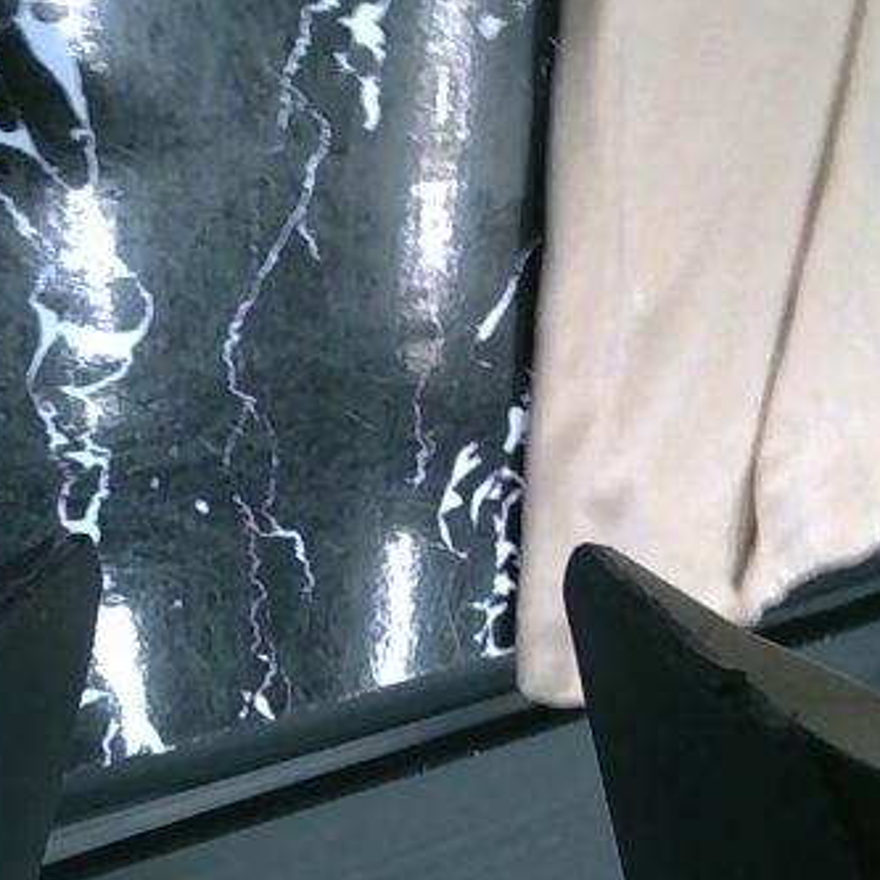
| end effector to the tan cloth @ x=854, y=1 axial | 7.1in. |
